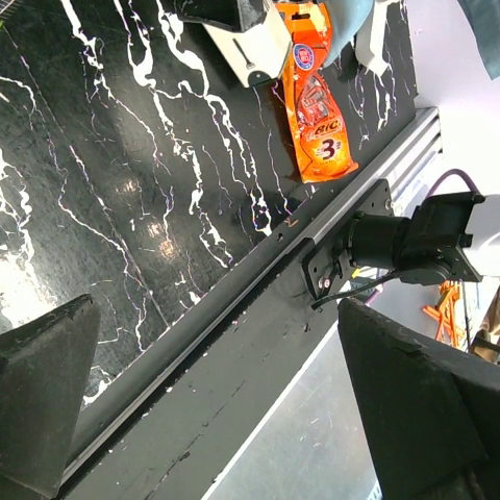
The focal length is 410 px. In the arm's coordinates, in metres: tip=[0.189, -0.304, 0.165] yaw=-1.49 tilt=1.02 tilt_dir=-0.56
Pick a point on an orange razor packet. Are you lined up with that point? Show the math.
Orange razor packet: pixel (319, 130)
Spot straight below the gripper: (55, 261)
Gap right in the picture ~ 0.254 m
Gap up in the picture ~ 0.113 m
Picture right, in the arm's axes = (cos(yaw), sin(yaw)) = (cos(-1.49), sin(-1.49)) = (0.081, -0.997)
Picture up, in the arm's axes = (-sin(yaw), cos(yaw)) = (0.997, 0.081)
Move = gap right * picture right + gap up * picture up = 0.254 * (0.081, -0.997) + 0.113 * (0.997, 0.081) = (0.133, -0.244) m
Goal = tip + move = (0.189, -0.304) + (0.133, -0.244) = (0.322, -0.548) m
Distance to move = sqrt(0.133**2 + (-0.244)**2) = 0.278 m
Lined up (within 0.02 m)? 0.278 >= 0.02, so no
